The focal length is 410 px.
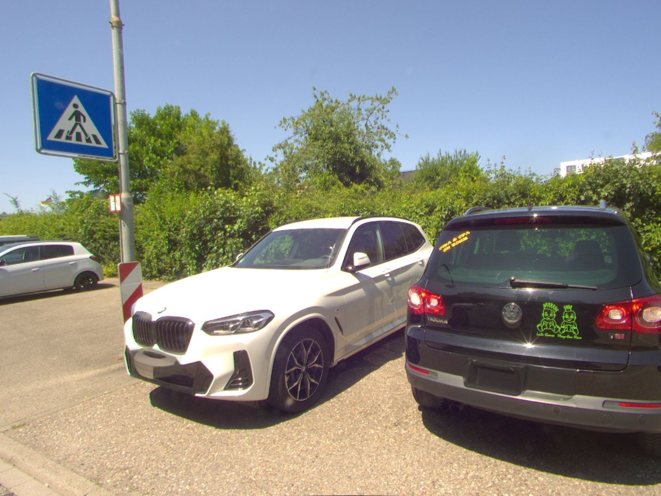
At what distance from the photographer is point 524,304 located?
2.36 meters

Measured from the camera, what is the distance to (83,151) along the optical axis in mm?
4800

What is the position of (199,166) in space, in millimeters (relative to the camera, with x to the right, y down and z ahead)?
(-5224, -3165, 16689)

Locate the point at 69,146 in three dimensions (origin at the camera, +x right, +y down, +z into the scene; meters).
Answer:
(-2.91, -1.09, 4.71)

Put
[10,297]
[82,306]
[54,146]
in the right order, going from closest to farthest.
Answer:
[54,146], [82,306], [10,297]

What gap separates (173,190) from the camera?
66.4 ft

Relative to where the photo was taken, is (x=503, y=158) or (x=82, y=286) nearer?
(x=503, y=158)

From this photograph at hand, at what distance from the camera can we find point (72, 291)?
12.1 meters

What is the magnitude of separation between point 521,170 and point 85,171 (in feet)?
85.3

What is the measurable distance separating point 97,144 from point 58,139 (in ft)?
1.29

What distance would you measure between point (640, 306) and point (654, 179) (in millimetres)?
5728

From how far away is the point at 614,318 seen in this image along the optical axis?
7.30 feet

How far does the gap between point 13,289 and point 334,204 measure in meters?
8.40

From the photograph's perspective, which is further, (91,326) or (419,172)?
(419,172)

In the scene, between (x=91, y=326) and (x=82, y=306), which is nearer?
(x=91, y=326)

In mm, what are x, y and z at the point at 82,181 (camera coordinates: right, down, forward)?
(-17033, -4414, 28911)

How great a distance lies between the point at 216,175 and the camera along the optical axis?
1680cm

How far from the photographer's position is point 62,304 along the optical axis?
32.3ft

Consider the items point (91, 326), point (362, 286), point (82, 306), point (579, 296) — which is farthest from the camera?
point (82, 306)

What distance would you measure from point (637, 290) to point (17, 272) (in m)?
12.9

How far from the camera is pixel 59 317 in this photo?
27.1 feet

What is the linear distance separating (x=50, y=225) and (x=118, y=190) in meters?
6.78

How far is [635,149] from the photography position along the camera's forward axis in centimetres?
659
